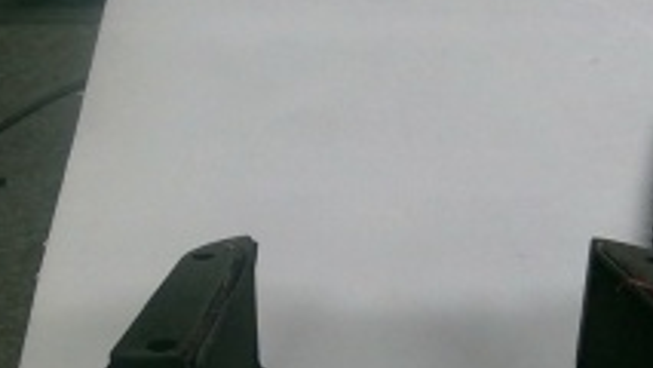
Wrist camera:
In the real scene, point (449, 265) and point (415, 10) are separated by 8.6 centimeters, point to point.
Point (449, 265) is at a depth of 13.4 centimeters.
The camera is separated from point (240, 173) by 15.2 centimeters.
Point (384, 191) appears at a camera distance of 14.8 centimeters.
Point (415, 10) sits 19.1 centimeters from the camera.
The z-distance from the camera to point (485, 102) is 16.6 centimeters.
